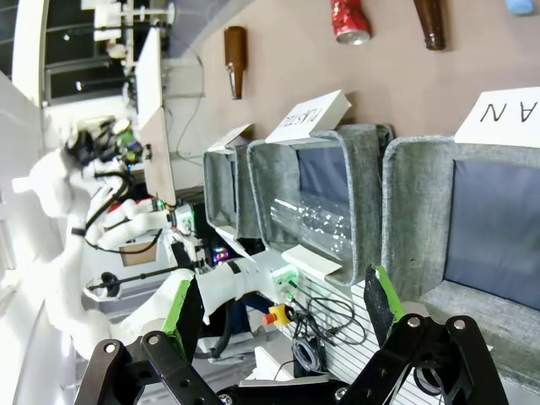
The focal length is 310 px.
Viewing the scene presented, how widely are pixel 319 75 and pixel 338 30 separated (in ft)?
0.453

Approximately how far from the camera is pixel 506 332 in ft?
0.731

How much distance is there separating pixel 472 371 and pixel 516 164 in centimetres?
26.6

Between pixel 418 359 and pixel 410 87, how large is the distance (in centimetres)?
36.0

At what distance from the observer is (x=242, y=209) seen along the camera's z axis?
2.182 ft

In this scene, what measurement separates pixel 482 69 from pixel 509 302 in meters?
0.250

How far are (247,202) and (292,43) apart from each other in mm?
349

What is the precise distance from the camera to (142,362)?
9.1cm

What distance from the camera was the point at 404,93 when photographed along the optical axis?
35.8 centimetres

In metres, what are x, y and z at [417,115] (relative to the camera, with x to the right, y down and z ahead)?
(0.197, -0.122, 0.348)

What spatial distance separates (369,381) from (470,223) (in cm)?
30.2

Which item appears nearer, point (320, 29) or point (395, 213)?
point (395, 213)

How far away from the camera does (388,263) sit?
1.004 ft

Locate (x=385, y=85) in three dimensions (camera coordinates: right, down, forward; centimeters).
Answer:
(17.1, -17.6, 38.5)

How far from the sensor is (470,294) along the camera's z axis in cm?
29.1

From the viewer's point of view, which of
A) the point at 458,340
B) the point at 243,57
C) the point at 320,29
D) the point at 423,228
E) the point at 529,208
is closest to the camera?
the point at 458,340

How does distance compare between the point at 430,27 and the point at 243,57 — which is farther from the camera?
the point at 243,57

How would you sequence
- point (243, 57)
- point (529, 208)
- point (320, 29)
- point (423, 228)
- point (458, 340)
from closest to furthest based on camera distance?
point (458, 340) < point (529, 208) < point (423, 228) < point (320, 29) < point (243, 57)

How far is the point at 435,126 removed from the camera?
1.065ft

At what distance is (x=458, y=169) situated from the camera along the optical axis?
0.960 ft

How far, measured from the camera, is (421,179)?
0.967 feet

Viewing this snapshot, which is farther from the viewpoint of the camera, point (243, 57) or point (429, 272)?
point (243, 57)

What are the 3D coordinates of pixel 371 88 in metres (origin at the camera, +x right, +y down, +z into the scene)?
(0.160, -0.181, 0.411)
